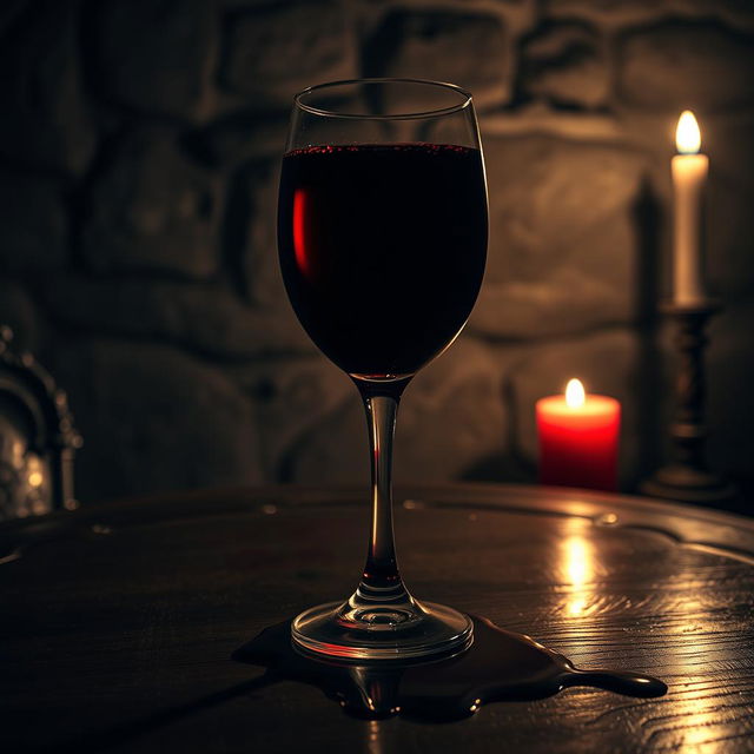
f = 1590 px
Judging true size, the larger of the glass of red wine at [382, 301] and the glass stem at [381, 524] is the glass of red wine.
A grasp on the red pillar candle at [579, 438] requires a jaw opening of about 48 mm.
The estimated width of the glass of red wine at [382, 301] is 65 mm.
The glass stem at [381, 524] has a depth from the camera of 584 mm.
